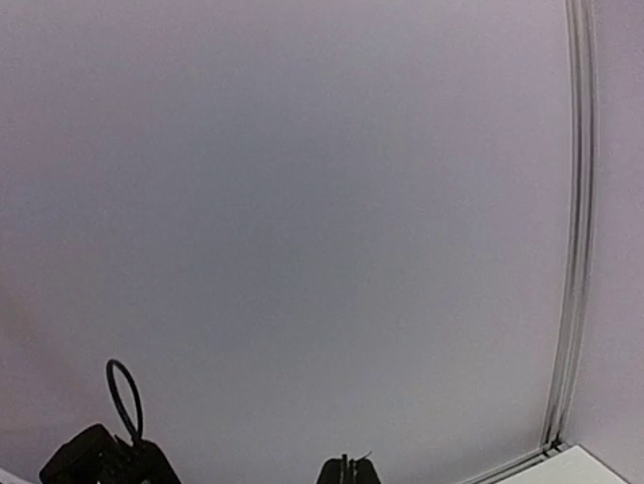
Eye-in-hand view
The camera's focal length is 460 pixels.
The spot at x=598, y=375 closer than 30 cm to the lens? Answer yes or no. No
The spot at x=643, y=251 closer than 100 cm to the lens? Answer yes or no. Yes
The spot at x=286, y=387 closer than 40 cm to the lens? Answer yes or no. No
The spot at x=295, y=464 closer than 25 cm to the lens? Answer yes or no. No
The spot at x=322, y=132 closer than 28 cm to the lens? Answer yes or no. No
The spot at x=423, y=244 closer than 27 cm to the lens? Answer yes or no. No
